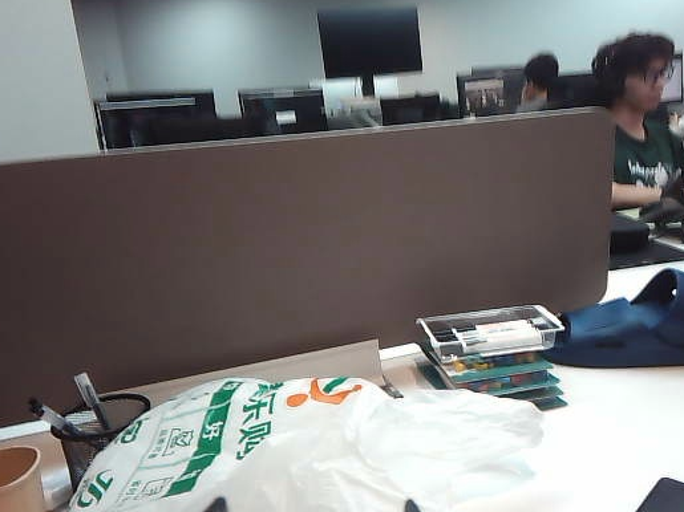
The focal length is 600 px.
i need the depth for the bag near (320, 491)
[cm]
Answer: 34
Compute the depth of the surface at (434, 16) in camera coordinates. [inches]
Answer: 193
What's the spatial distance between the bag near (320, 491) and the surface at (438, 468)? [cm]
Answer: 30
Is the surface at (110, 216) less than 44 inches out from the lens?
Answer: Yep.
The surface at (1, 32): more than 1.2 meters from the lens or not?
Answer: Yep.
